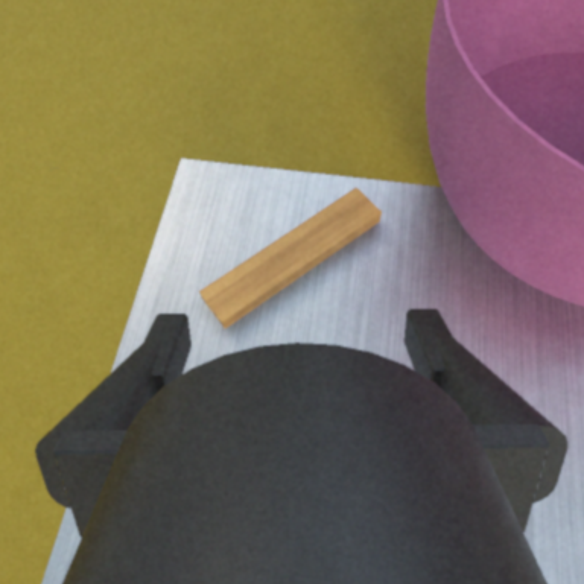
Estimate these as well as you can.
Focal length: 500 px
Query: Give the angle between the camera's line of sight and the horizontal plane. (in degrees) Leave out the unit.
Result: 64
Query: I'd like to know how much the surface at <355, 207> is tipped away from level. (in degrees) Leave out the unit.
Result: 0
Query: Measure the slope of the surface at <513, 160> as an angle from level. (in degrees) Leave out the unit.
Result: 88
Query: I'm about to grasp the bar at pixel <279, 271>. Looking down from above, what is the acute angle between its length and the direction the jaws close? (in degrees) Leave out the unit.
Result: 37
